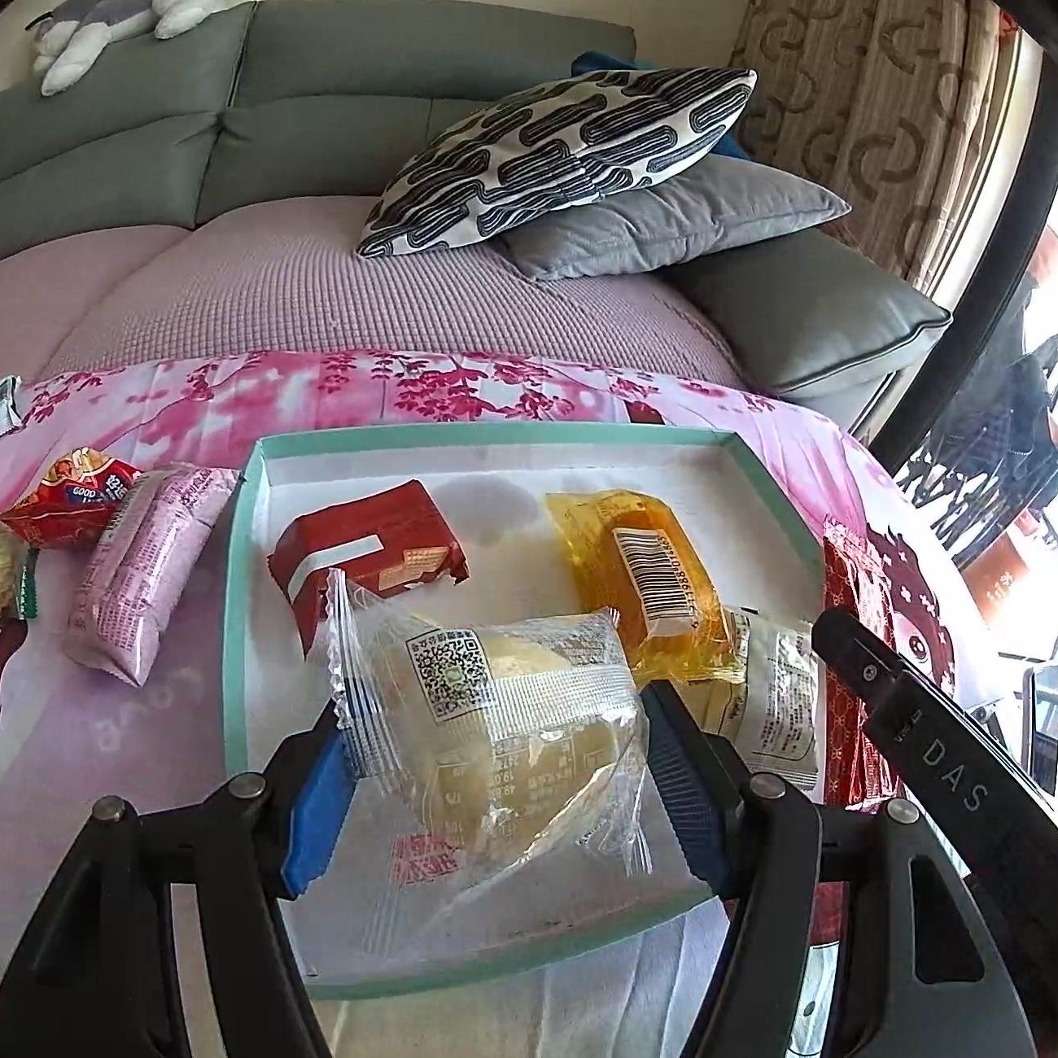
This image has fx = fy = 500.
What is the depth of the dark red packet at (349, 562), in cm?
20.8
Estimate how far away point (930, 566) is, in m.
0.309
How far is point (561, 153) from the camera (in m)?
0.337
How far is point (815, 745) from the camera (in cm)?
17.9
